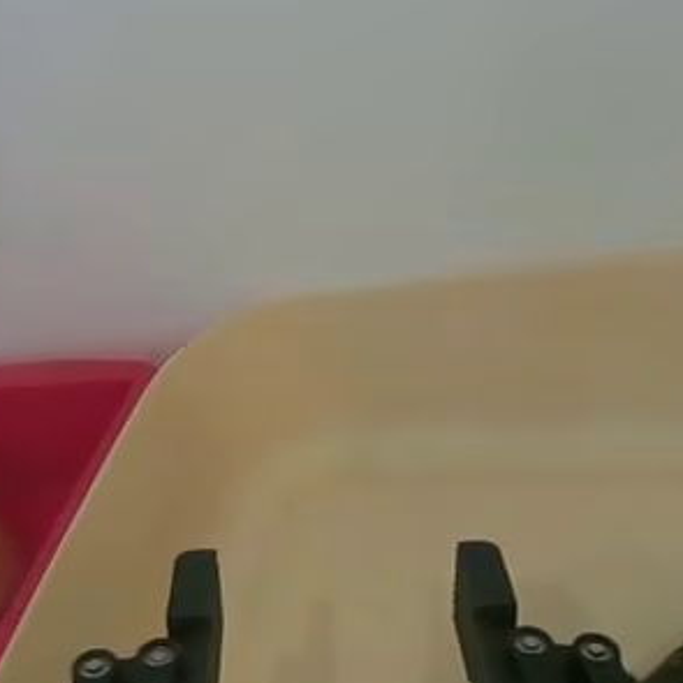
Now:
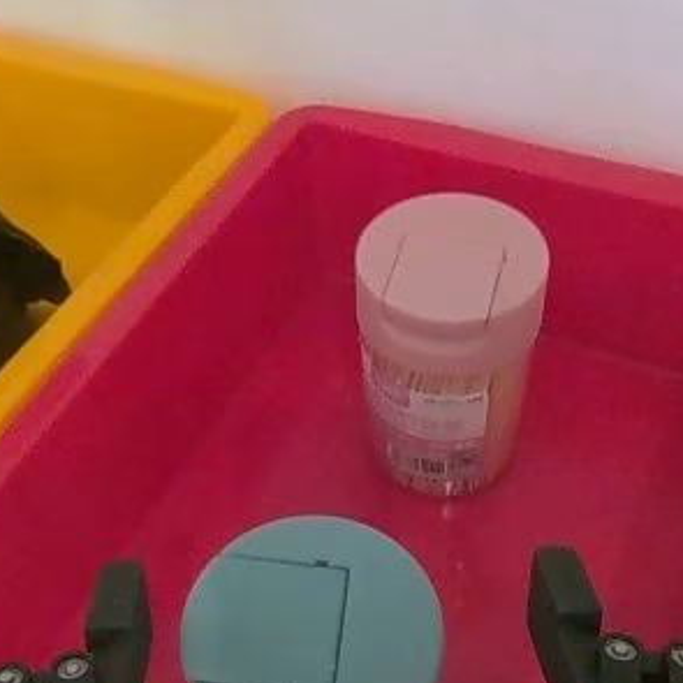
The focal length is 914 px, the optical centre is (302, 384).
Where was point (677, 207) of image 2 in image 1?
[60, 383]
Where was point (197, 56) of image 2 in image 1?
out of view
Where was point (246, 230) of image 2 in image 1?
out of view
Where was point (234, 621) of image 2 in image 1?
out of view
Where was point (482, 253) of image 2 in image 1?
out of view
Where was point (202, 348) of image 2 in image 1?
out of view
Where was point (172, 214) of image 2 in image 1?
out of view
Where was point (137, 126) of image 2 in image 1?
out of view
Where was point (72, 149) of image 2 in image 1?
out of view
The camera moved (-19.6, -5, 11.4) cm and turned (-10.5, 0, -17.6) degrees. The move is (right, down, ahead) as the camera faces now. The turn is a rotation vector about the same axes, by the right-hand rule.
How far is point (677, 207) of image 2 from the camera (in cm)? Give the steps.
Same point in image 1: (60, 383)
Lens distortion: small
With the camera's turn undone = (60, 383) rotated by (10.5, 0, 17.6) degrees = (92, 140)
Parallax in x = 92 - 677 = -585 px
Pixels from centre = 92 - 302 = -210 px
Depth = (focal length × move right - pixels from centre × move ahead) / parallax = (914 × (-19.6) - (-210) × 11.4) / (-585) = (-17914.4 - (-2394)) / (-585) = -15520.4 / (-585) = 26.5 cm
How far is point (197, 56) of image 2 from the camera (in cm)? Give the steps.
Same point in image 1: out of view, so can't triangulate
Estimated depth ≈ 35.0 cm
